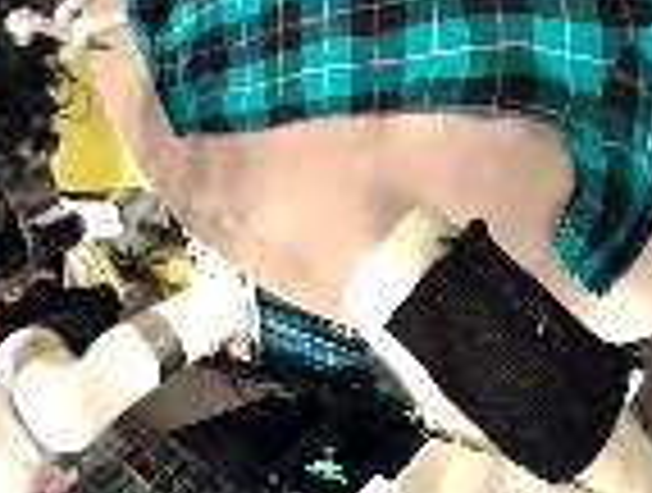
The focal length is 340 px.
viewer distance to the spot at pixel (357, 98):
0.24 metres.
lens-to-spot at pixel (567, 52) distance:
0.16 metres.
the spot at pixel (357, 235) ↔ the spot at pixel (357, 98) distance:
0.11 metres.
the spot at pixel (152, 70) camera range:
0.34 metres.
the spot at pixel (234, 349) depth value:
0.53 metres.
